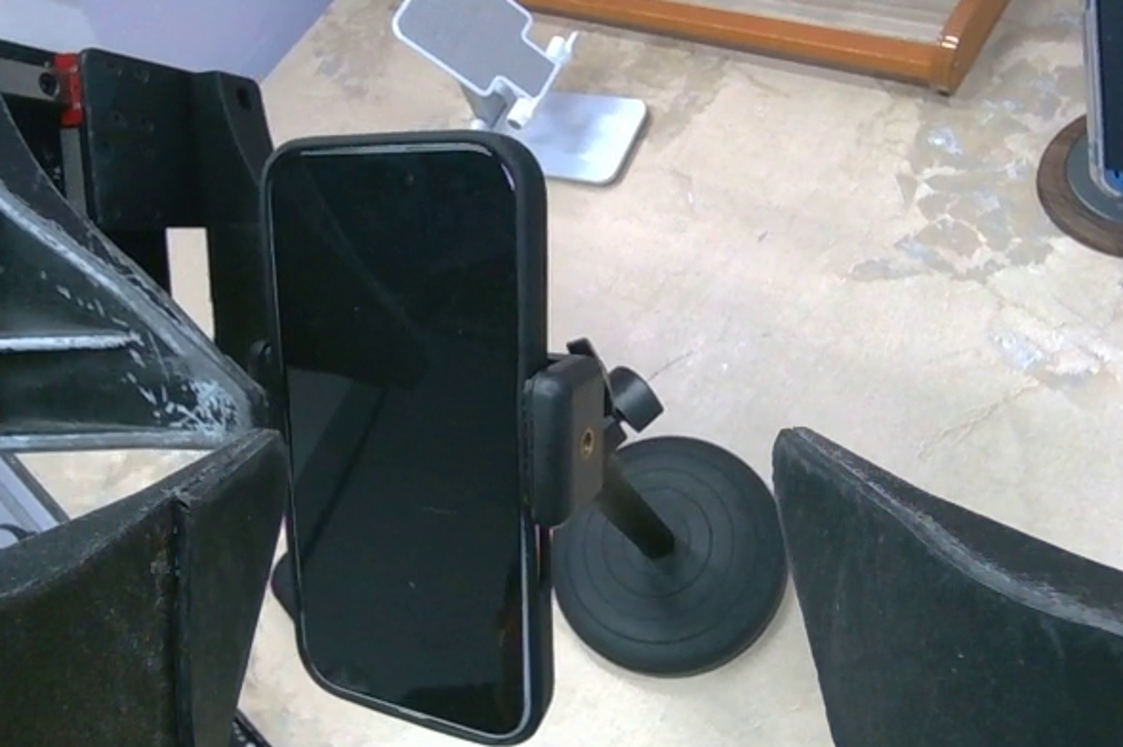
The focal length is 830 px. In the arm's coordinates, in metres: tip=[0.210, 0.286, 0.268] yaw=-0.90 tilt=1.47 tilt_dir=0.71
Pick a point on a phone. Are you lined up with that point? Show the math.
Phone: at (410, 423)
Going straight down, the gripper lands at: (751, 695)
Error right in the image ≈ -0.042 m
Error up in the image ≈ 0.027 m
Image right, in the arm's axes = (cos(yaw), sin(yaw)) = (cos(-0.90), sin(-0.90)) = (0.622, -0.783)
Image up, in the arm's axes = (-sin(yaw), cos(yaw)) = (0.783, 0.622)
Move = error right · image right + error up · image up = -0.042 · (0.622, -0.783) + 0.027 · (0.783, 0.622) = (-0.005, 0.050) m
New position = tip + move = (0.210, 0.286) + (-0.005, 0.050) = (0.205, 0.336) m
Distance to move = √((-0.005)² + 0.050²) = 0.050 m
Lined up (within 0.02 m)? 0.050 ≥ 0.02, so no
